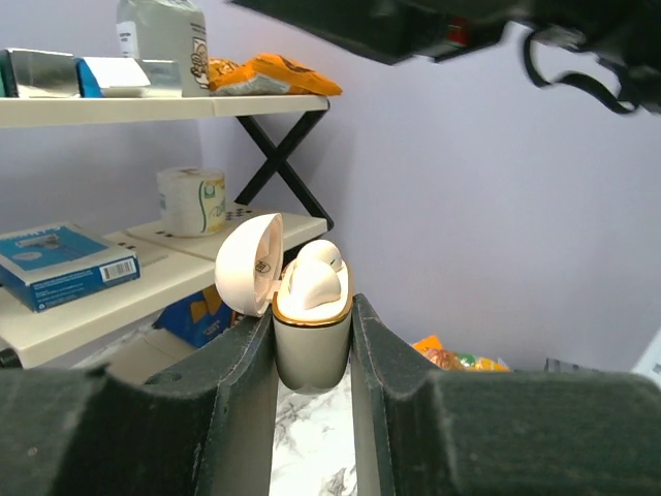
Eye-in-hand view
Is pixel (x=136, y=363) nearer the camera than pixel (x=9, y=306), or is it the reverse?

Pixel (x=9, y=306).

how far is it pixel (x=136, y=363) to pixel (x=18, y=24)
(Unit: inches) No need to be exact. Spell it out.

Twenty-two inches.

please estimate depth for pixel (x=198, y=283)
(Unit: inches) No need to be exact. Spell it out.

Nineteen inches.

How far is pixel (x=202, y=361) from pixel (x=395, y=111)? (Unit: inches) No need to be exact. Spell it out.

Twenty-six inches.

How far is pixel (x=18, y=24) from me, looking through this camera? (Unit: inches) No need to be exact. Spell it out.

Twenty-three inches.

